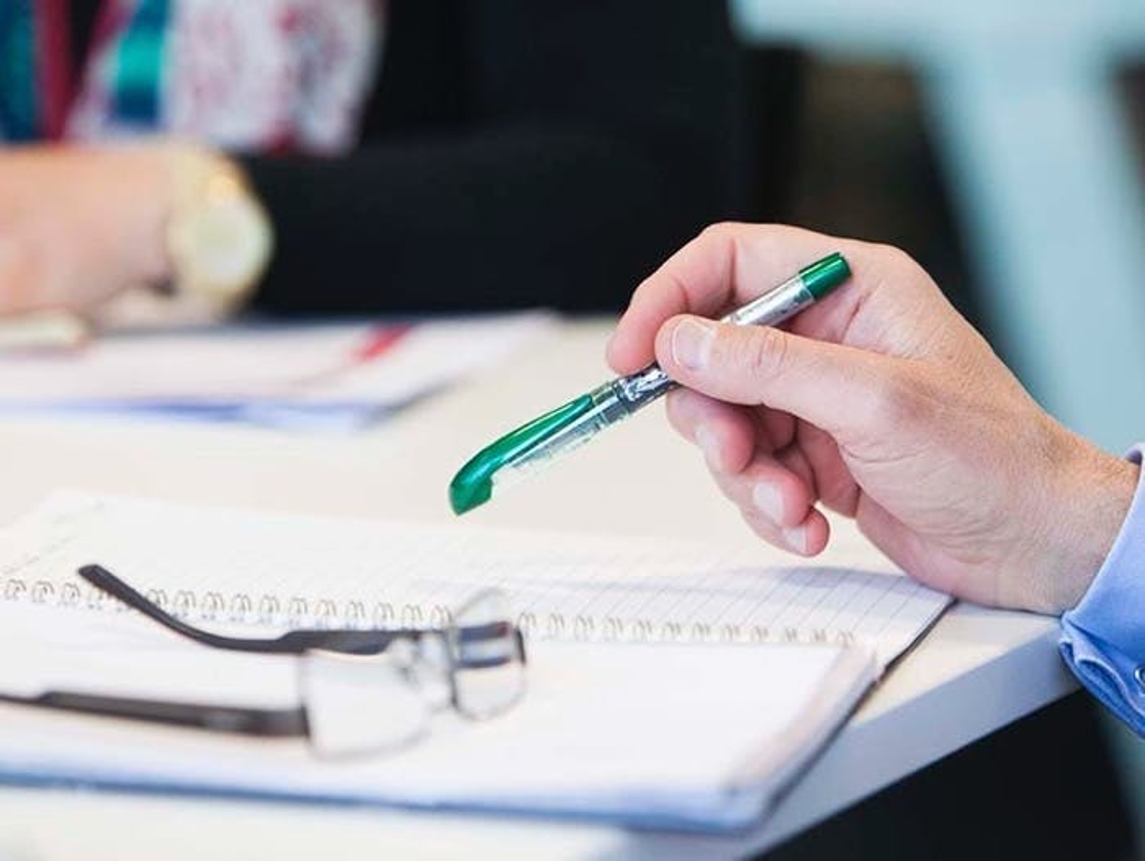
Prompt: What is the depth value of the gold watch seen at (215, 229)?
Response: Somewhere near 1.373 m.

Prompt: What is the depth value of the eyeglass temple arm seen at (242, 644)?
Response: Somewhere near 0.906 m.

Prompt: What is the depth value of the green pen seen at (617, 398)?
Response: Somewhere near 0.990 m.

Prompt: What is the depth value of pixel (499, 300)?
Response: Somewhere near 1.460 m.

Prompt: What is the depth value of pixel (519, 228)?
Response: Somewhere near 1.471 m.

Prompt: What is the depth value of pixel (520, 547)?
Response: Somewhere near 1.012 m.

